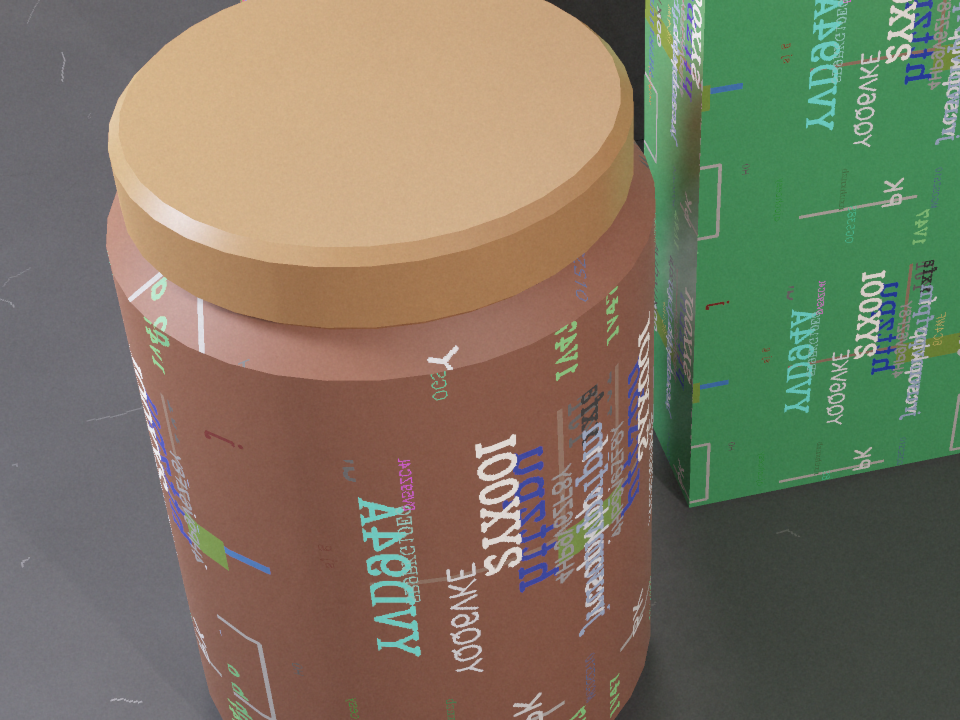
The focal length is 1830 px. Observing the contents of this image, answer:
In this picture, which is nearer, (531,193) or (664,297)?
(531,193)

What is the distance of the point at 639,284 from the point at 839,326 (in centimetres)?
9.4

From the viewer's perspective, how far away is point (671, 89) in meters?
0.34

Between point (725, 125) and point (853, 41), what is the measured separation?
0.03 metres

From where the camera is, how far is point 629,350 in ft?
0.96

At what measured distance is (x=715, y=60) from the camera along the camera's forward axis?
322 millimetres

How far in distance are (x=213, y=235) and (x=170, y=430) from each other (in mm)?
45

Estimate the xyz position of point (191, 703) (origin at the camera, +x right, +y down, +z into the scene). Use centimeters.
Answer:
(-5.7, 6.8, 36.0)

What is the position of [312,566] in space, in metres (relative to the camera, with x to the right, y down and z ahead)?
(-0.027, 0.033, 0.293)

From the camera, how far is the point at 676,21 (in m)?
0.33

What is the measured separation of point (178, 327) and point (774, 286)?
0.13 m

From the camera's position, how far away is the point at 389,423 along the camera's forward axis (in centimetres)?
27.0

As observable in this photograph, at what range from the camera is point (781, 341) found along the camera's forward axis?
368 millimetres

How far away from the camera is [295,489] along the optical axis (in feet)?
0.93

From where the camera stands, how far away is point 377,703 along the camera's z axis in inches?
12.31

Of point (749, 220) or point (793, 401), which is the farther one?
point (793, 401)

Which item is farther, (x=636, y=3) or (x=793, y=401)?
(x=636, y=3)

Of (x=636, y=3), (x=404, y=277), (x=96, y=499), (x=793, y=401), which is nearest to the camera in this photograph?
(x=404, y=277)

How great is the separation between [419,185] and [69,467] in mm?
176

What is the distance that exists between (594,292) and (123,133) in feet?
0.25

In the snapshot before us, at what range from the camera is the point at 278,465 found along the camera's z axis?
280mm

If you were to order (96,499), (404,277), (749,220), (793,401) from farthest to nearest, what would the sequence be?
(96,499)
(793,401)
(749,220)
(404,277)

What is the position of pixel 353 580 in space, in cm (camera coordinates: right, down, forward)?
(-2.0, 3.5, 29.3)
